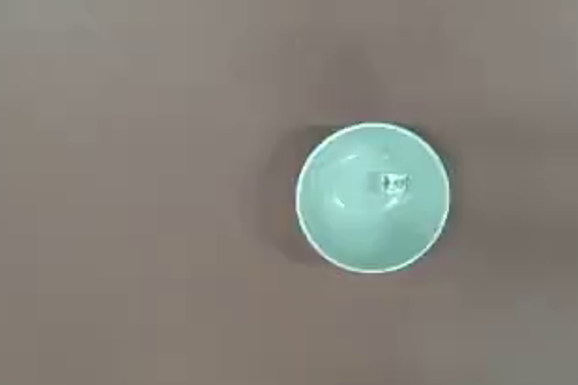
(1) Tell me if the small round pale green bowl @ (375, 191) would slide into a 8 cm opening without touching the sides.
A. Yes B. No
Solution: B. No
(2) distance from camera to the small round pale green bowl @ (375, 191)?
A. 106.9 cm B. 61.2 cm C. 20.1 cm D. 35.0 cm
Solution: B. 61.2 cm
